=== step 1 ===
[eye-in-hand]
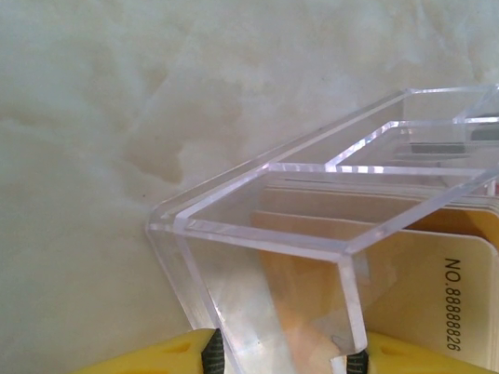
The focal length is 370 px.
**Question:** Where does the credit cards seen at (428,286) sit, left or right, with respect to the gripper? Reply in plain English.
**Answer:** In this image, the credit cards seen at (428,286) sits on the gripper's right.

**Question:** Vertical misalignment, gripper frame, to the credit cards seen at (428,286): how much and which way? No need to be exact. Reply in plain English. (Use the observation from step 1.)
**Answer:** Seen from the wrist camera, the credit cards seen at (428,286) sits off the gripper axis vertically, at 0.03 m up.

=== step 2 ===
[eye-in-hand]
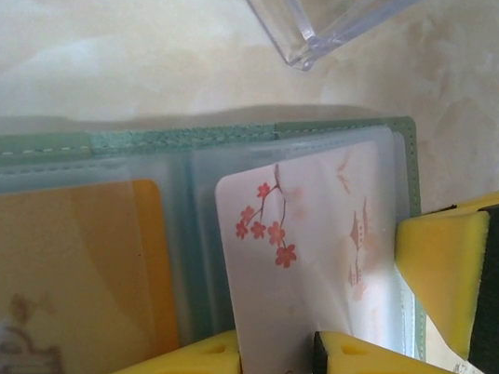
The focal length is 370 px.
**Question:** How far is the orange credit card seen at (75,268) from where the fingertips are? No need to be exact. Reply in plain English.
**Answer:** The orange credit card seen at (75,268) sits 0.05 m from the gripper's fingertips.

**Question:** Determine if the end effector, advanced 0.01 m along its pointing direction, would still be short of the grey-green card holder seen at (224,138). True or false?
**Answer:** true

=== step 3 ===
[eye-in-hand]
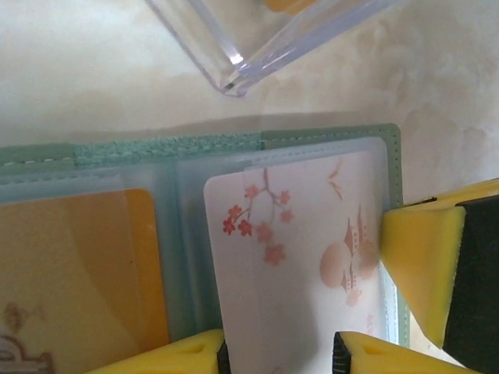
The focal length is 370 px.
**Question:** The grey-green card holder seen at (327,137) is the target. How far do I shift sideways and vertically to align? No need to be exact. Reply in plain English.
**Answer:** The sideways and vertical offset from the gripper's axis to the grey-green card holder seen at (327,137) is 0.01 m to the right and 0.04 m up.

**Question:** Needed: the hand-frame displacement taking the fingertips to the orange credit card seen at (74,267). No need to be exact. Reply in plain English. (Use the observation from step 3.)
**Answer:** To bring the fingertips to the orange credit card seen at (74,267), the gripper must move 0.04 m to the left, 0.03 m up and 0.01 m back.

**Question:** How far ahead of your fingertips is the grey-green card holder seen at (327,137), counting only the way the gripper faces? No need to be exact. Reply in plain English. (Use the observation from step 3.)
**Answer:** Along where the gripper points, the separation between its tips and the grey-green card holder seen at (327,137) is 0.04 m.

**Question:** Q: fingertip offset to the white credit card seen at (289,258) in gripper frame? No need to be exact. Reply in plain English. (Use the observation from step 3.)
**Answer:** Getting the fingertips onto the white credit card seen at (289,258) requires moving 0.00 m to the right, 0.02 m up and 0.01 m forward.

